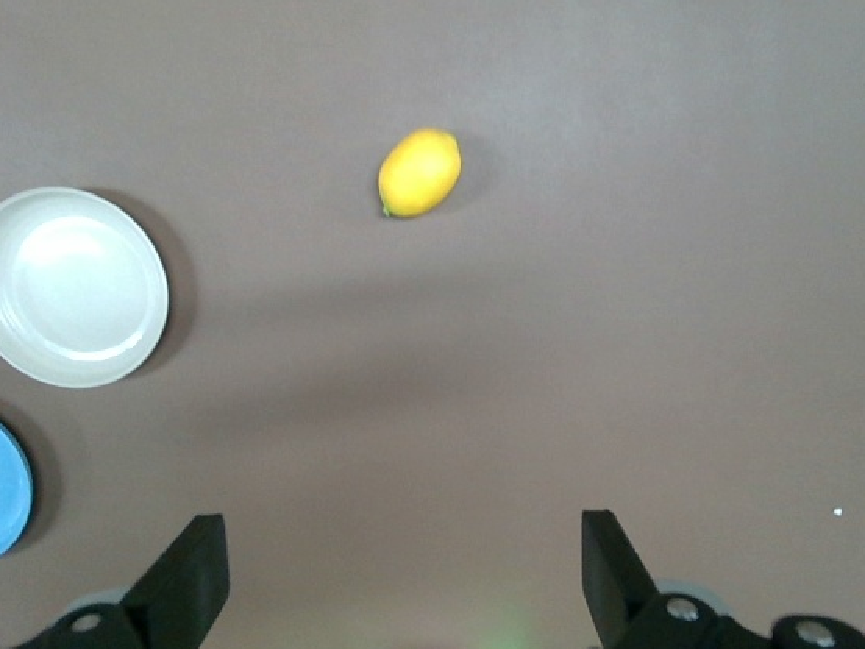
How much jaw opening does the lemon require?
approx. 0.071 meters
